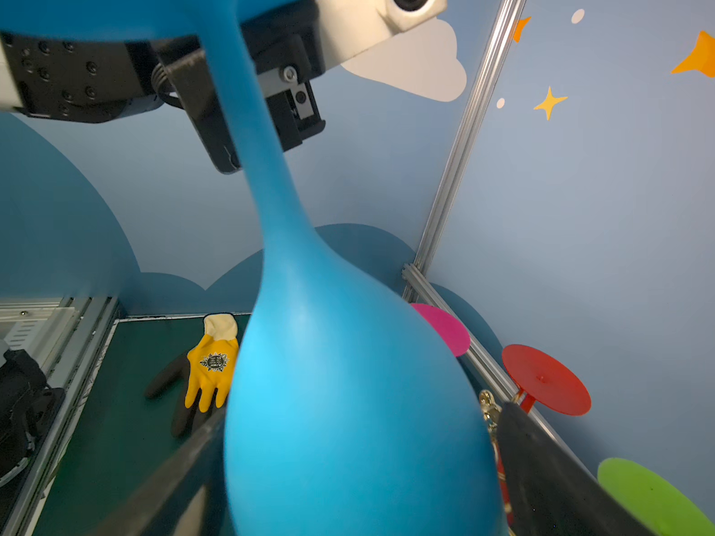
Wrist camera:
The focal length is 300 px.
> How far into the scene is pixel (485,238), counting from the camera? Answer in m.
approx. 0.686m
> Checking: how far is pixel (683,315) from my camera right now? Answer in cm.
approx. 39.6cm
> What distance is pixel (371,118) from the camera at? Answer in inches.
approx. 25.0in
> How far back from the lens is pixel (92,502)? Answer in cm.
approx. 39.1cm
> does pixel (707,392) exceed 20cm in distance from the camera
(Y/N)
Y
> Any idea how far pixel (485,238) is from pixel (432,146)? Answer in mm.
approx. 239mm
